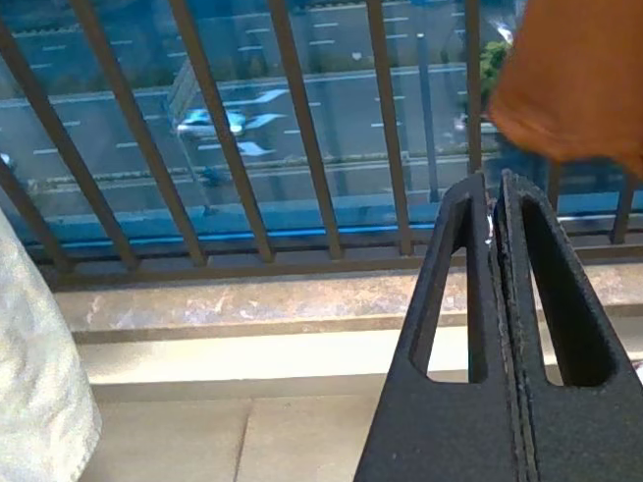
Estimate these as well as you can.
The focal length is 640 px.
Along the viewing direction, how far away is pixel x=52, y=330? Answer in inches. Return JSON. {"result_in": 33.5}
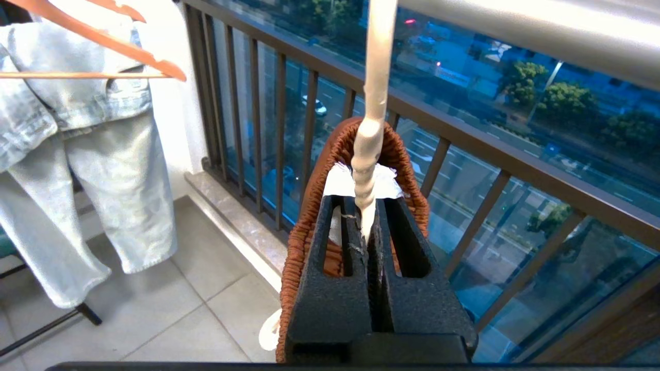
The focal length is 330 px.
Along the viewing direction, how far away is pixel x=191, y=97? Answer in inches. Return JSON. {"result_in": 57.0}
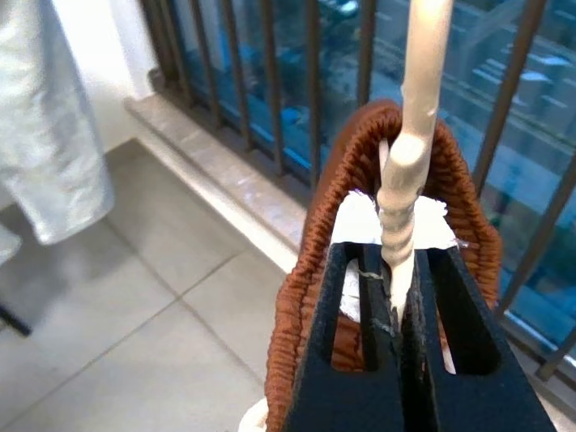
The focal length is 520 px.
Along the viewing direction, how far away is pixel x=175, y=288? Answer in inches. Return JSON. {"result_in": 63.0}
